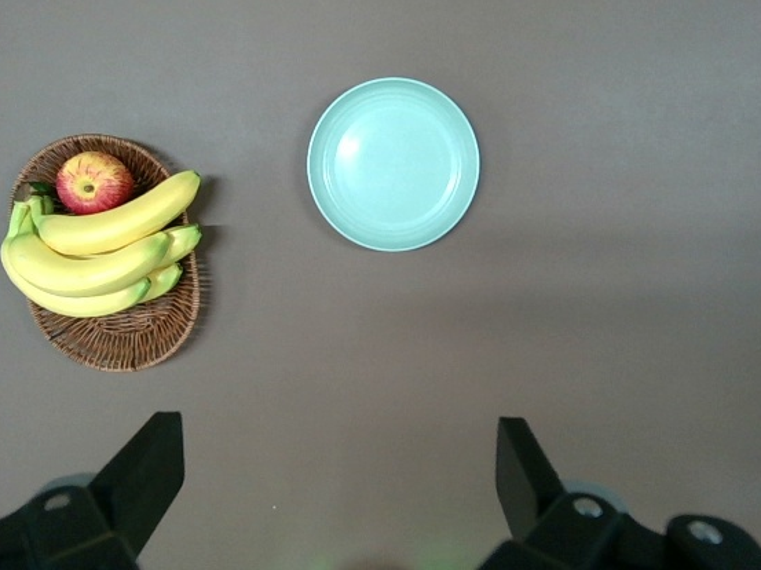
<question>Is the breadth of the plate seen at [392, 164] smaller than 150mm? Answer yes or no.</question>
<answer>No</answer>
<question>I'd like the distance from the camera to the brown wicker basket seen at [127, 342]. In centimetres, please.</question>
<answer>Its depth is about 65.4cm.</answer>
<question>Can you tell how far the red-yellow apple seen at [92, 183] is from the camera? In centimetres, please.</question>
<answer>56.8cm.</answer>
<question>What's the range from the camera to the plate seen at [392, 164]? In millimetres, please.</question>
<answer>Looks like 635mm.</answer>
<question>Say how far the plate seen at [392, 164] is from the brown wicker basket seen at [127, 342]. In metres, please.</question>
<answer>Looks like 0.392m.</answer>
